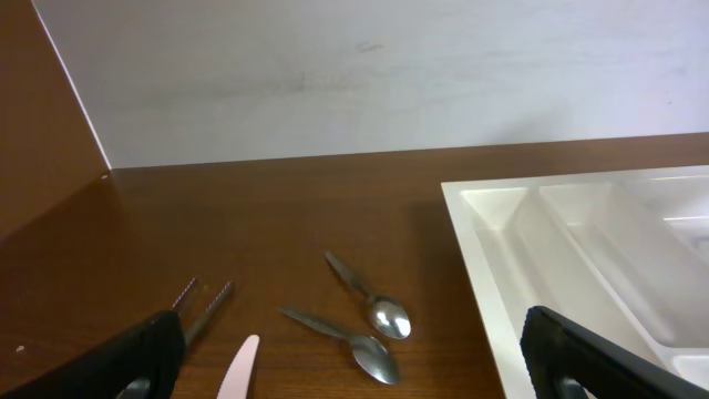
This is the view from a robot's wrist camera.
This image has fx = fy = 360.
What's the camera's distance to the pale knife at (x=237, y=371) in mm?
273
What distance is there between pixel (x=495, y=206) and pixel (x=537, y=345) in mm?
316
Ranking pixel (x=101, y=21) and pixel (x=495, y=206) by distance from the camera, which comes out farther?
pixel (x=101, y=21)
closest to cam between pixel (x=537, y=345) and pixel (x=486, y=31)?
pixel (x=537, y=345)
